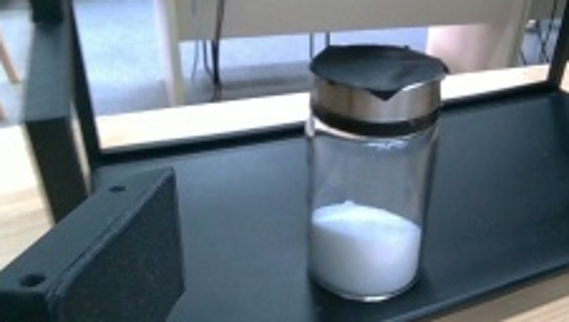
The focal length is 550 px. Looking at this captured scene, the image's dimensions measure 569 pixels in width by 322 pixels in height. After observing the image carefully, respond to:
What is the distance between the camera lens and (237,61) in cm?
235.6

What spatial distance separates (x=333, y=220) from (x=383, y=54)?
0.075 m

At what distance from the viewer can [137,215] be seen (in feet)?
0.277

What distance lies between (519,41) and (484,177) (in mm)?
1686

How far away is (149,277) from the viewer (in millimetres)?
90

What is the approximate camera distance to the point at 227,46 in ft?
8.182

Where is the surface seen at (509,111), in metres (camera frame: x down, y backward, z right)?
(-0.040, -0.425, 0.184)

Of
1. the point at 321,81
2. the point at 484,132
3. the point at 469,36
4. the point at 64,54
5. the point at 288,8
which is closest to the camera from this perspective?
the point at 64,54

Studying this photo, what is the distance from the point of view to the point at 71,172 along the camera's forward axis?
14.5 centimetres

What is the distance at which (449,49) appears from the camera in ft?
7.276

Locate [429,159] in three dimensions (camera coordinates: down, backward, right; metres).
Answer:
(-0.001, -0.226, 0.062)

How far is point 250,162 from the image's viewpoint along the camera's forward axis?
36.1cm

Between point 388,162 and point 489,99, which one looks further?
point 489,99

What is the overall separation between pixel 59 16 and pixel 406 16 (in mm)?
1599

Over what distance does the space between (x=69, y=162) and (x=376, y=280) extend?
0.491 feet

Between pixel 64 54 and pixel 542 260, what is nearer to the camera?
pixel 64 54

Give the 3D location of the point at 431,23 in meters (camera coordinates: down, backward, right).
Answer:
(-0.444, -1.715, 0.478)

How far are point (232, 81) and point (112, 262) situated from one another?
212.0 centimetres

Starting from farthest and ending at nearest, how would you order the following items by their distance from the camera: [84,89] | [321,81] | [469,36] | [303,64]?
[303,64]
[469,36]
[84,89]
[321,81]

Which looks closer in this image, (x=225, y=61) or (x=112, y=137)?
(x=112, y=137)

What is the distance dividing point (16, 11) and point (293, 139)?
2.813 metres

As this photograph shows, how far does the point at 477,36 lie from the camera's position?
2.012 metres

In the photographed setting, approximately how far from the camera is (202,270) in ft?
0.902
